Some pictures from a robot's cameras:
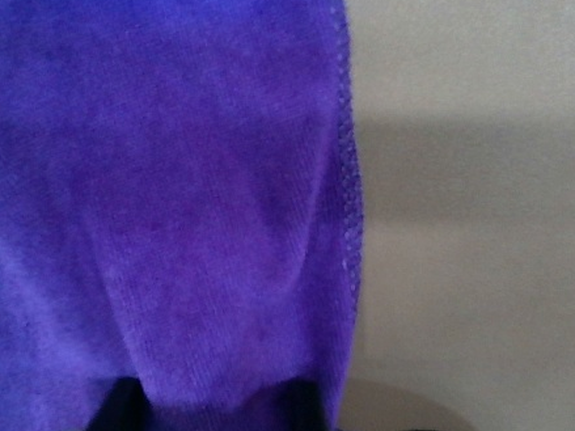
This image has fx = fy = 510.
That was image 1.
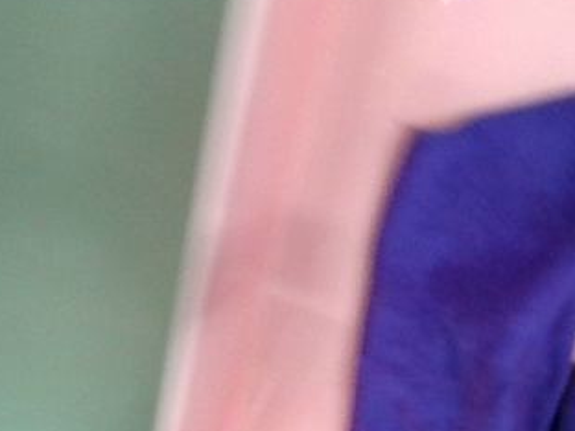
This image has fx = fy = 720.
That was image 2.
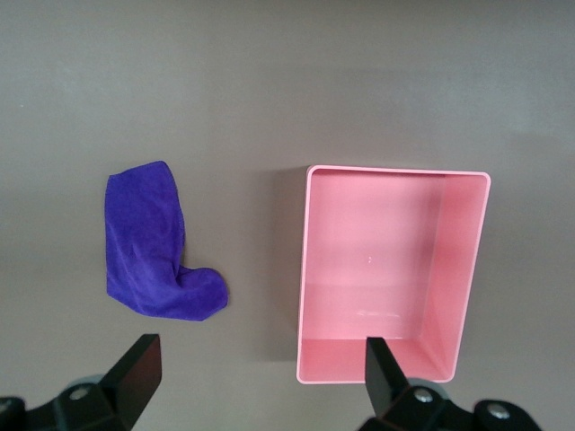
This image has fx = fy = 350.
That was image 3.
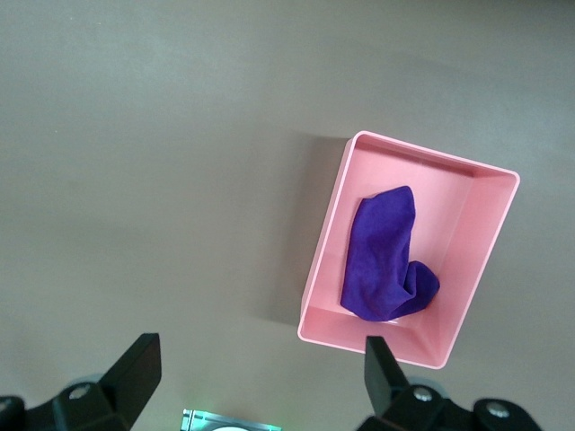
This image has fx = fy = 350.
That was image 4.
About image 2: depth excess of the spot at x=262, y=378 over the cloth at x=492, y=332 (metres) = 0.07
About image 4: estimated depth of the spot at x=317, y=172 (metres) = 0.57
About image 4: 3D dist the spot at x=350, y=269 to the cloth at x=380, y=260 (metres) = 0.05
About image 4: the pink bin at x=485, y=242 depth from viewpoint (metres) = 0.51
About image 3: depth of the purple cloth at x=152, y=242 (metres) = 0.53
